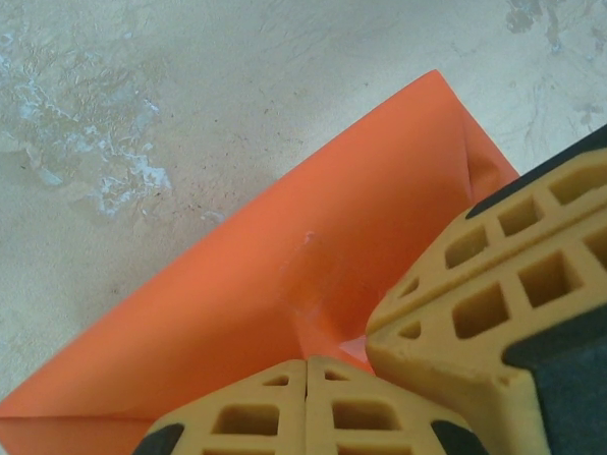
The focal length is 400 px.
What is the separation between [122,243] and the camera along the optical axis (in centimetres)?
22.3

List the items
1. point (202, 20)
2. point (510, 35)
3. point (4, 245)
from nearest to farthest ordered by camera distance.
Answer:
point (4, 245) → point (202, 20) → point (510, 35)

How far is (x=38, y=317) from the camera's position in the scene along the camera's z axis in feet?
0.664

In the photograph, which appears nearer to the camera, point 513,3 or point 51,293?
point 51,293

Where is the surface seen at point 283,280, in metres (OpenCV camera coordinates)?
(-0.005, 0.012, 0.091)

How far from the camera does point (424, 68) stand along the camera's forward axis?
0.326 meters

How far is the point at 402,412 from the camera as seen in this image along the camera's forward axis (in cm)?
6.6

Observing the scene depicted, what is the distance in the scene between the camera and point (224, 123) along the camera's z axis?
0.841 feet

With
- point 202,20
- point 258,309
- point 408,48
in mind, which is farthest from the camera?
point 408,48

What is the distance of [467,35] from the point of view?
13.86 inches

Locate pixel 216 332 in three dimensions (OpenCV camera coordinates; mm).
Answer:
(-19, 23, 86)

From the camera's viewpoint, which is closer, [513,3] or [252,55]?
[252,55]

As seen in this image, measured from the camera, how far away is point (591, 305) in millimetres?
53

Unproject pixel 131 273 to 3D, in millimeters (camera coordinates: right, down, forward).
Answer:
(-97, 26, 222)

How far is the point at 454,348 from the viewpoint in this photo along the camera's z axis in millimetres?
65

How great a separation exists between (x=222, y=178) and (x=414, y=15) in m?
0.221

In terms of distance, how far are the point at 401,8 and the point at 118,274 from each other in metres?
0.299

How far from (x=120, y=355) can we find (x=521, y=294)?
8.0 cm

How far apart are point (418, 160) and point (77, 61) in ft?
0.715

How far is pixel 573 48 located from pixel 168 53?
0.402 metres

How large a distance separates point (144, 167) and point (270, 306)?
17.8 cm

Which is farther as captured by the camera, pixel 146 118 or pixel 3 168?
pixel 146 118

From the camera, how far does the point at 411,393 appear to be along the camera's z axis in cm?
7.2
